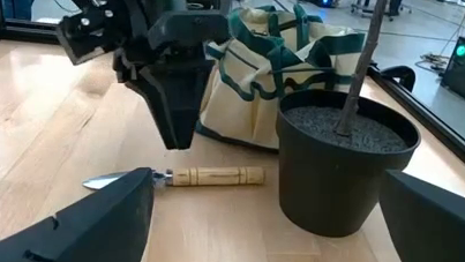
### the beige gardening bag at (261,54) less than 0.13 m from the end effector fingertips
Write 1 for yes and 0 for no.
0

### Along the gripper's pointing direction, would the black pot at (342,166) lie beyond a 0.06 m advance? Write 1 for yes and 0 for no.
1

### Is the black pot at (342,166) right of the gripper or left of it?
Right

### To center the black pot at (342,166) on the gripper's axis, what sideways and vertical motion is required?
0.068 m to the right, then 0.072 m down

